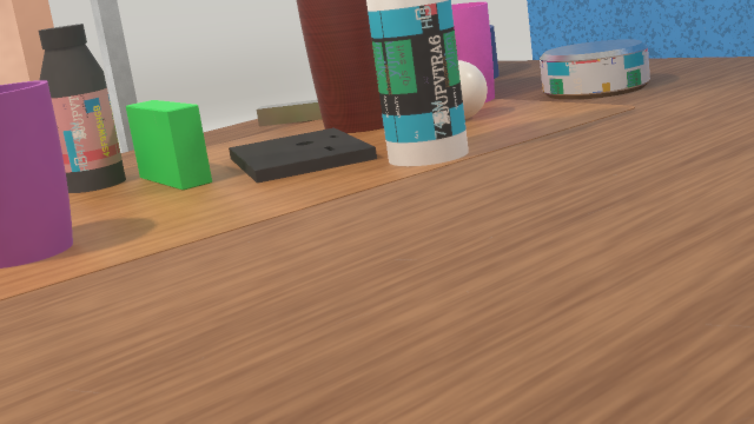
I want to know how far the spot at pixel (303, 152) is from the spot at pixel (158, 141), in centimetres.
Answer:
about 9.6cm
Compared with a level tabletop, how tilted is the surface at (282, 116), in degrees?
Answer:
about 90°
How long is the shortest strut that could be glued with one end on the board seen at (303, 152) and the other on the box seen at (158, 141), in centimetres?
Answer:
about 2.4cm
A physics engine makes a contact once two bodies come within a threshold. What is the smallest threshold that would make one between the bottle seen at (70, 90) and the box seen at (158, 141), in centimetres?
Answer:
about 1.0cm
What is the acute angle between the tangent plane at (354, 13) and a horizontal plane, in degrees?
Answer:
about 88°
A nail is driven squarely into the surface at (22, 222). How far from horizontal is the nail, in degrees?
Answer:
about 6°
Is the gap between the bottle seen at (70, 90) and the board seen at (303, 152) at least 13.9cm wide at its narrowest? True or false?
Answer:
false
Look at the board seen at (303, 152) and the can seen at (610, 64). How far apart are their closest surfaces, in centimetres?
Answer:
about 17.7cm
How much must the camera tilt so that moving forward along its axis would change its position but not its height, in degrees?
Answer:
about 14°
